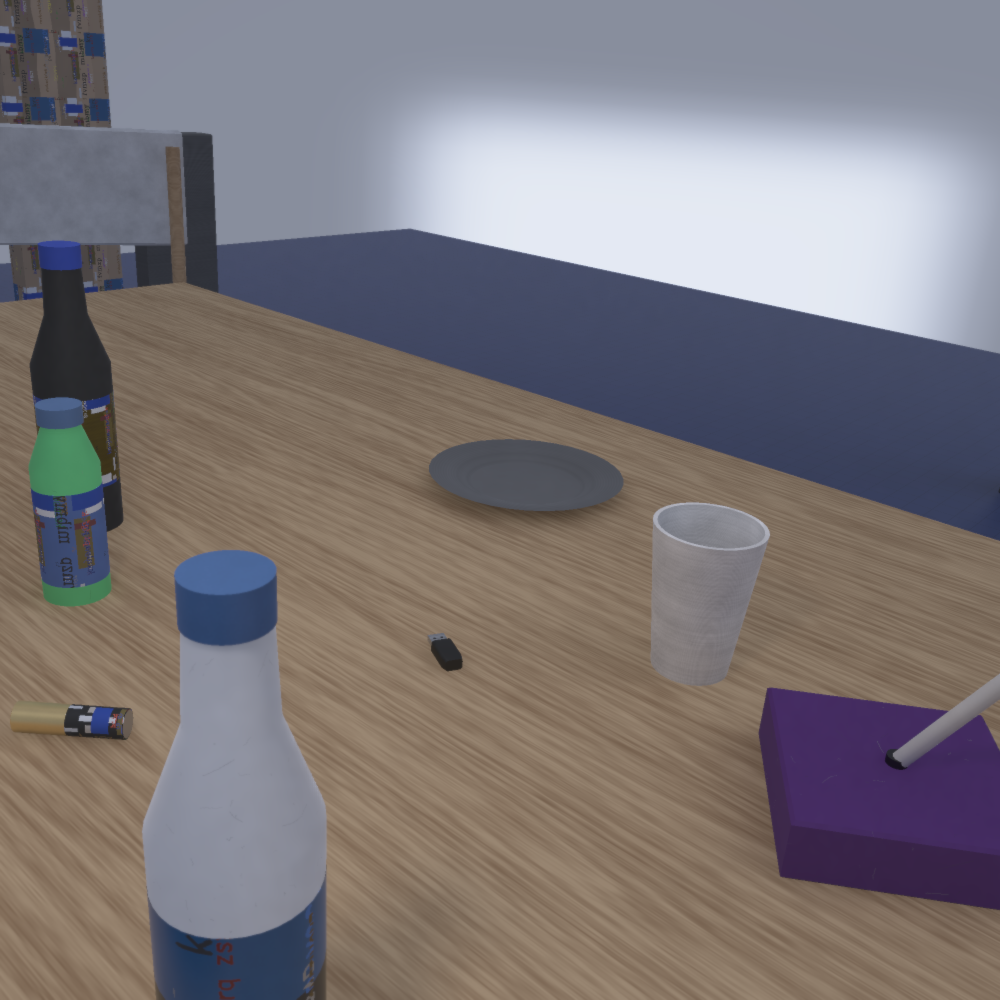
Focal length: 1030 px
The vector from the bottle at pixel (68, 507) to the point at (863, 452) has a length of 283 centimeters.
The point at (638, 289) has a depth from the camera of 534 centimeters.
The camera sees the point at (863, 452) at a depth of 316 centimeters.
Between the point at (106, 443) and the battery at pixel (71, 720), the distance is 30 centimeters.
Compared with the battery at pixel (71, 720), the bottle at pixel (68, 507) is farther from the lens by 12 centimeters.
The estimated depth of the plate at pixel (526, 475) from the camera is 103 centimeters.
